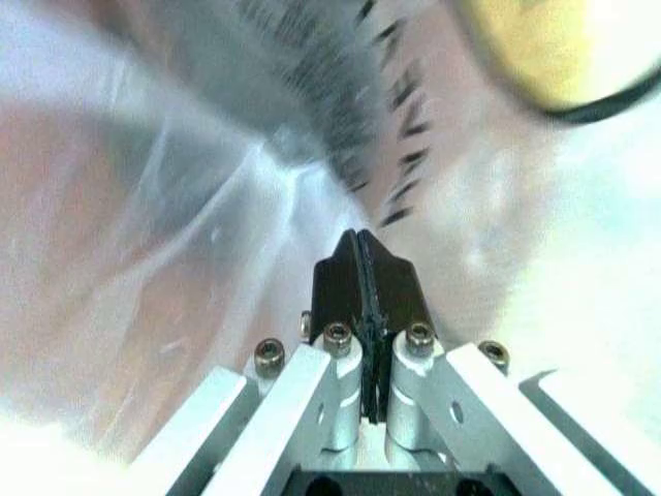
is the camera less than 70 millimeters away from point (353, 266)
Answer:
No.
